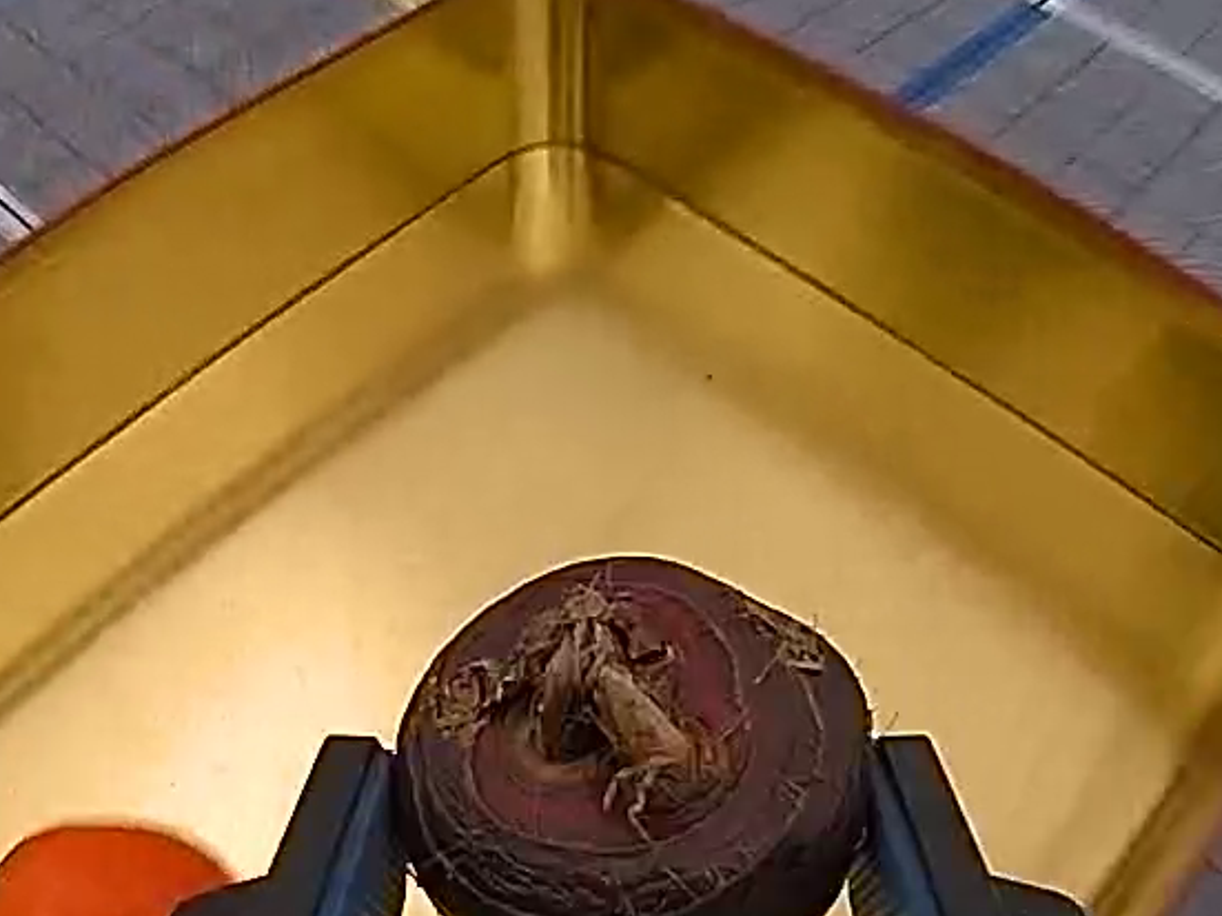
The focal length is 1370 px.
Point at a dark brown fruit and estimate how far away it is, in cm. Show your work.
Position in the image: (626, 757)
Endpoints: (423, 677), (839, 892)
Apparent span = √((839 − 423)² + (892 − 677)²) = 468 px
Physical span ≈ 3.9 cm
Distance from the camera = focal length × physical span ÷ apparent span = 1370 × 3.9 ÷ 468 = 11.4 cm
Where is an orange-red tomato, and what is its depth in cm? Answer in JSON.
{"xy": [72, 908], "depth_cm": 14.3}
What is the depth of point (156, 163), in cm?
20.2
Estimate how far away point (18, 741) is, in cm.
19.3
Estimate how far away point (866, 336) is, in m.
0.245
